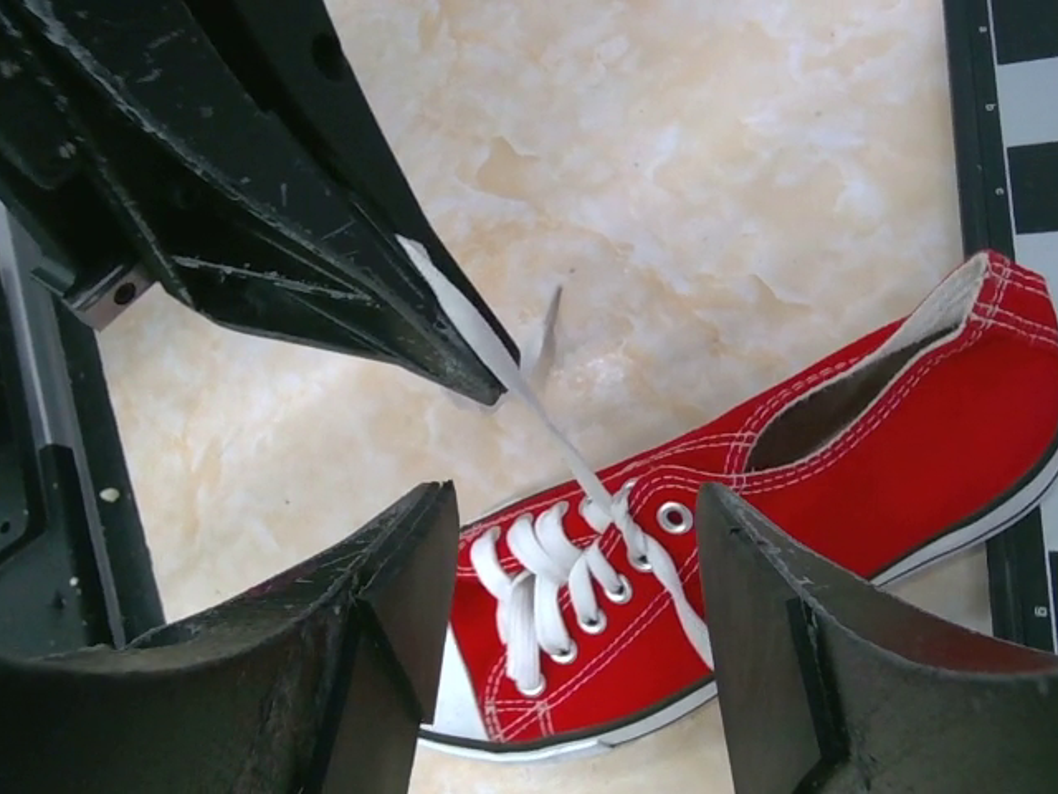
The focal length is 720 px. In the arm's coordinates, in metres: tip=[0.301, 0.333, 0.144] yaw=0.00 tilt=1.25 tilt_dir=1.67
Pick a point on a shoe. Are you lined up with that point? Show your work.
Shoe: at (895, 454)
Spot straight below the gripper: (632, 546)
Error right in the picture ≈ 0.073 m
Error up in the picture ≈ 0.021 m
Picture right, in the arm's axes = (cos(yaw), sin(yaw)) = (cos(0.00), sin(0.00)) = (1.000, 0.000)
Picture up, in the arm's axes = (-sin(yaw), cos(yaw)) = (0.000, 1.000)
Move = error right · picture right + error up · picture up = 0.073 · (1.000, 0.000) + 0.021 · (0.000, 1.000) = (0.073, 0.021) m
Goal = tip + move = (0.301, 0.333) + (0.073, 0.021) = (0.374, 0.354) m
Length of the move = √(0.073² + 0.021²) = 0.076 m
Lined up (within 0.02 m)? 0.076 ≥ 0.02, so no
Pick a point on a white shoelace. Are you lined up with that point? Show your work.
White shoelace: at (557, 566)
Spot straight below the gripper: (632, 546)
Error right in the picture ≈ -0.026 m
Error up in the picture ≈ -0.003 m
Picture right, in the arm's axes = (cos(yaw), sin(yaw)) = (cos(0.00), sin(0.00)) = (1.000, 0.000)
Picture up, in the arm's axes = (-sin(yaw), cos(yaw)) = (0.000, 1.000)
Move = error right · picture right + error up · picture up = -0.026 · (1.000, 0.000) + (-0.003) · (0.000, 1.000) = (-0.026, -0.003) m
Goal = tip + move = (0.301, 0.333) + (-0.026, -0.003) = (0.275, 0.330) m
Length of the move = √((-0.026)² + (-0.003)²) = 0.026 m
Lined up (within 0.02 m)? 0.026 ≥ 0.02, so no
